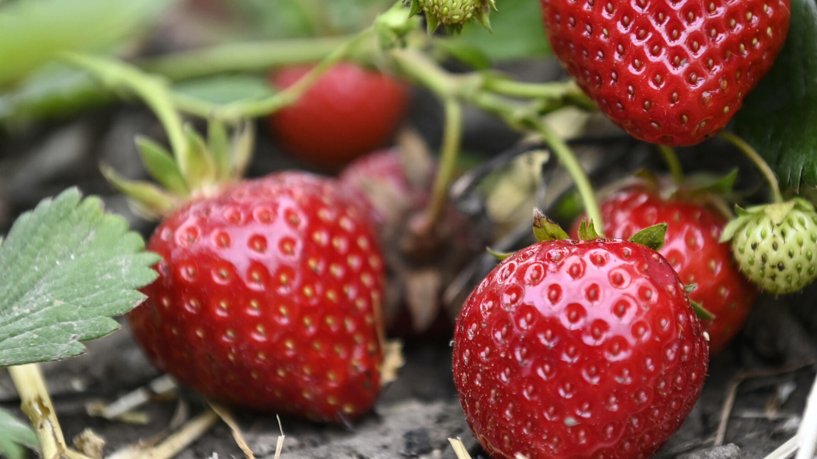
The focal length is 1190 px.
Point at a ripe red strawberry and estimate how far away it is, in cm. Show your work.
Position in the image: (270, 297)
Edge pixels: (158, 227), (377, 370)
Size in pixels = √((377 - 158)² + (370 - 227)²) = 262 px
Real size ≈ 4.1 cm
Depth = focal length · real size / size in pixels = 1190 · 4.1 / 262 = 18.6 cm
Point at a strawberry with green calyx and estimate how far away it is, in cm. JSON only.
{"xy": [580, 356], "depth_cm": 15.5}
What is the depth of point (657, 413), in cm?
16.0
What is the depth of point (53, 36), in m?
0.121
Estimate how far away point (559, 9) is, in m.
0.172
